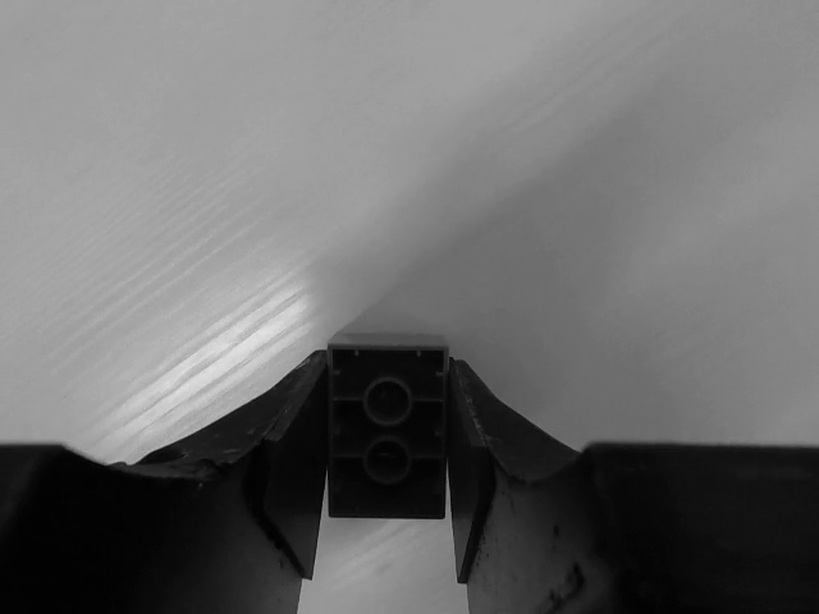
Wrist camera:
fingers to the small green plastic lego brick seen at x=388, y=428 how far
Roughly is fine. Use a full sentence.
The straight-line distance between the gripper tips and the small green plastic lego brick seen at x=388, y=428 is 1 inch.

